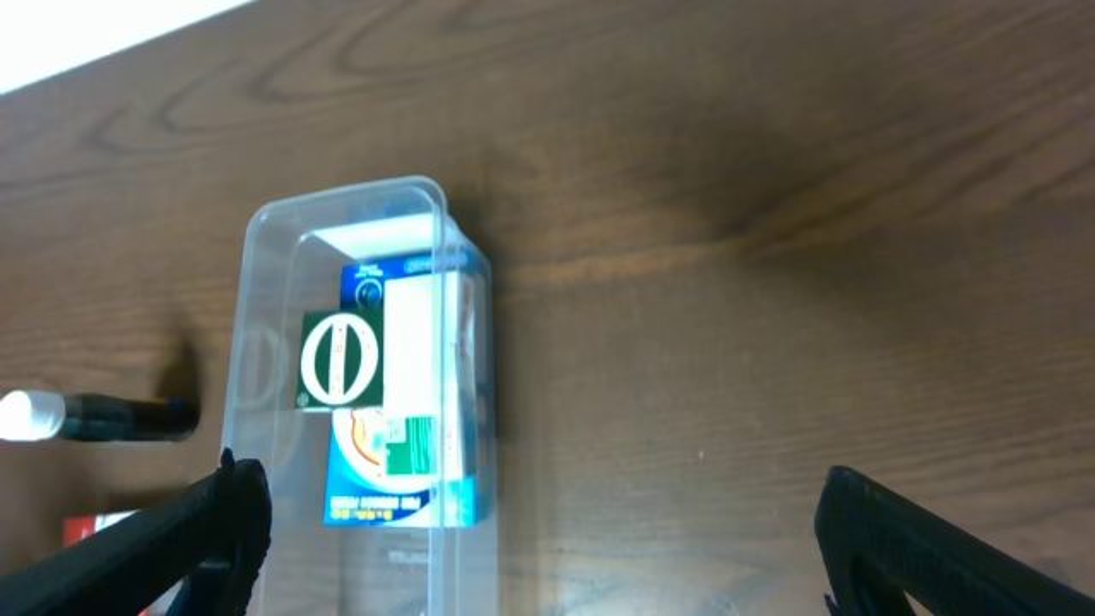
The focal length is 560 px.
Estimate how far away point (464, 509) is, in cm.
31.9
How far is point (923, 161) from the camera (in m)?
0.33
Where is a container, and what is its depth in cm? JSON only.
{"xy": [344, 567], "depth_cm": 37.0}
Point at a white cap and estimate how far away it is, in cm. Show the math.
Pixel: (31, 409)
Endpoints: (32, 390), (32, 440)
Size in pixels = 440 - 390 = 50 px
Physical size ~ 3.0 cm
Distance from the camera = focal length * physical size / size in pixels = 560 * 3.0 / 50 = 33.6 cm
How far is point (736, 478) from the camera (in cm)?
31.7
